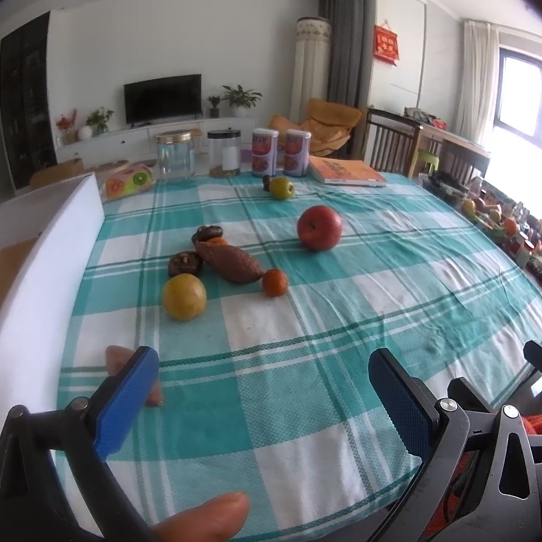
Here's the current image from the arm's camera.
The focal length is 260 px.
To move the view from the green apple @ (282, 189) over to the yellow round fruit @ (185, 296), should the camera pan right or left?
left
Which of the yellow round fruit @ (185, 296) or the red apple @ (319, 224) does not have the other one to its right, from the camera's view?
the red apple
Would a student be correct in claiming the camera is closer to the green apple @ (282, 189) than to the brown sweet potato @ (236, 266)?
no
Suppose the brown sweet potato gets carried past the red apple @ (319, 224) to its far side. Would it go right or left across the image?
right
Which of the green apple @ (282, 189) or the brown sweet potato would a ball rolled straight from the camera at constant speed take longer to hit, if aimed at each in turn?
the green apple
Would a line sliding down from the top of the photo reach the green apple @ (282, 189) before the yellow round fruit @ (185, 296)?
yes
